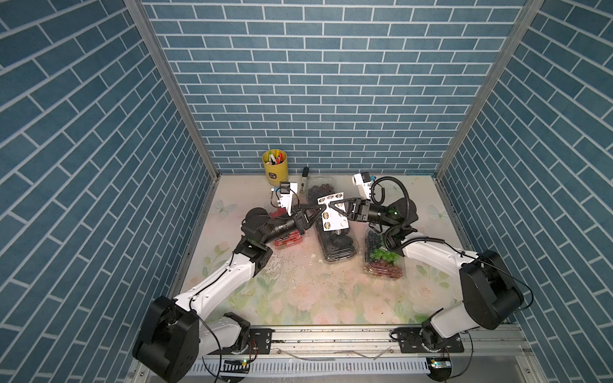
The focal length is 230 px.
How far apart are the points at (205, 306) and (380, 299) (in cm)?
61.2
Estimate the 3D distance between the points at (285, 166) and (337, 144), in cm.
27.5
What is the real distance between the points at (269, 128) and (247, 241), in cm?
60.3
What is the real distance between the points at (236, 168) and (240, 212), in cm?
29.5
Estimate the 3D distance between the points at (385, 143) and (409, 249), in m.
0.644
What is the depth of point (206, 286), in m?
0.477
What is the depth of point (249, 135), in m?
1.093
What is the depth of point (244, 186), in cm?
119.4
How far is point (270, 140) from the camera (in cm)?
111.4
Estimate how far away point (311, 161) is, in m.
1.217
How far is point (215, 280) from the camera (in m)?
0.495
